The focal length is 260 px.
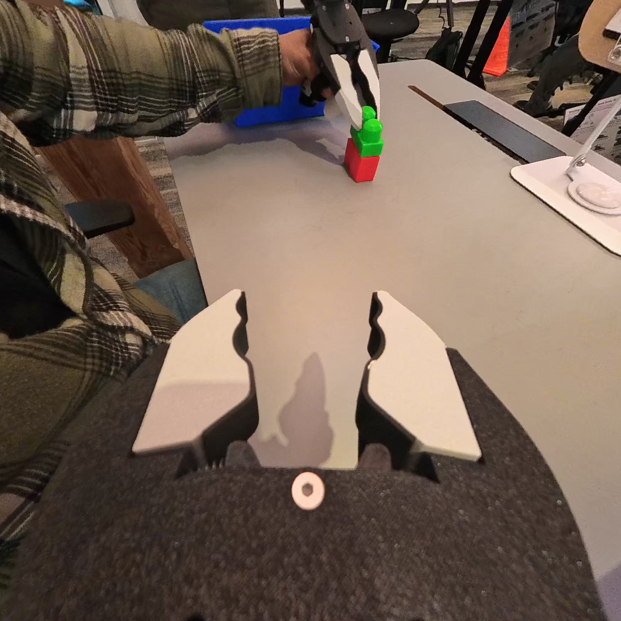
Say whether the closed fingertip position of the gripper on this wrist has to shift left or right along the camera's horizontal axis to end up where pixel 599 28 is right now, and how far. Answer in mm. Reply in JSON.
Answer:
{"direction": "right", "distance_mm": 369}

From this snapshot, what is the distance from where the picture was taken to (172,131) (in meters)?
0.413

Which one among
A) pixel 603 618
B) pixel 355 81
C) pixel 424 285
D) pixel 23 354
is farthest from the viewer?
pixel 355 81

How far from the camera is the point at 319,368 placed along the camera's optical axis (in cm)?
25.6

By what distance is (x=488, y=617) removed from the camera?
3.6 centimetres

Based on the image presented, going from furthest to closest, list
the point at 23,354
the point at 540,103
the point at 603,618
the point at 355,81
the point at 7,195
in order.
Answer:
the point at 540,103, the point at 355,81, the point at 7,195, the point at 23,354, the point at 603,618

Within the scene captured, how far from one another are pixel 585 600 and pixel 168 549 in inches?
2.61

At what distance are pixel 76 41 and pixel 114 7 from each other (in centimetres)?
448.8

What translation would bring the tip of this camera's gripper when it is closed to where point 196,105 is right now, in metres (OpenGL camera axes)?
(-0.172, 0.299, -0.248)

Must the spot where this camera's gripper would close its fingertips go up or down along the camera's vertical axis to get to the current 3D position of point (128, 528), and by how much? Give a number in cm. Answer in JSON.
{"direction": "down", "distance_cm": 4.6}

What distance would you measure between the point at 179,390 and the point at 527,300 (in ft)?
1.244

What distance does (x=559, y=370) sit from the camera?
0.264 meters

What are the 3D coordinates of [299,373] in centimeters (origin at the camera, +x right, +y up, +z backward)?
(-1.0, -6.1, -25.3)

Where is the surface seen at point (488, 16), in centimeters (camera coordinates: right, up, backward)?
(264.4, 436.8, -386.8)

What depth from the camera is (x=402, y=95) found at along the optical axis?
610 millimetres

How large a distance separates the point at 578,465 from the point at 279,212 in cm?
41.3

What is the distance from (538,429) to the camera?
0.234 m

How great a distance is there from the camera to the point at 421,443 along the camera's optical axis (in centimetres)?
6.1

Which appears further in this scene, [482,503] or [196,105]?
[196,105]

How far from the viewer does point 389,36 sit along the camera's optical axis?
6.115 ft

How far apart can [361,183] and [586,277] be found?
327 millimetres

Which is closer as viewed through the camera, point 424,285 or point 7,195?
point 7,195

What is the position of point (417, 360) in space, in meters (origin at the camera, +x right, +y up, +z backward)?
(0.035, -0.016, -0.085)

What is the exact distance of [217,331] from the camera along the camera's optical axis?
0.096 m

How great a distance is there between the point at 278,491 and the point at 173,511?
1.9cm

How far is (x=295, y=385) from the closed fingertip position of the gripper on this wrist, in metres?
0.131

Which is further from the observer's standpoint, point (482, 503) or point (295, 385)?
point (295, 385)
